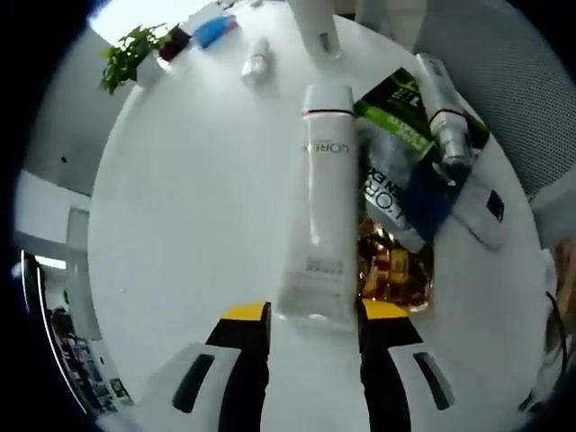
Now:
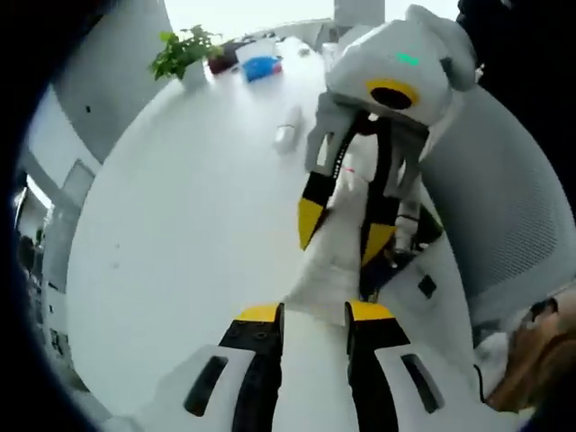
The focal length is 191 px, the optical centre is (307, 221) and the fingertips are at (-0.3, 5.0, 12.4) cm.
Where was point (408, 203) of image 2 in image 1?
[442, 92]
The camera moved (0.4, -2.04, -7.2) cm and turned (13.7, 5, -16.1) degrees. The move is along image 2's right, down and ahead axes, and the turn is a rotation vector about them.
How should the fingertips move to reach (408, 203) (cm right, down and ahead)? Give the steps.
In image 1: (442, 92)
Lens distortion: too large to triangulate
Depth by eye ≈ 19.6 cm
Right of the camera ≈ 11.5 cm
Down from the camera ≈ -2.0 cm
From the fingertips = (right, down, depth) − fingertips = (11.5, -2.0, 19.6) − (-0.3, 5.0, 12.4) = (11.8, -7.0, 7.2) cm
Between the fingers? no
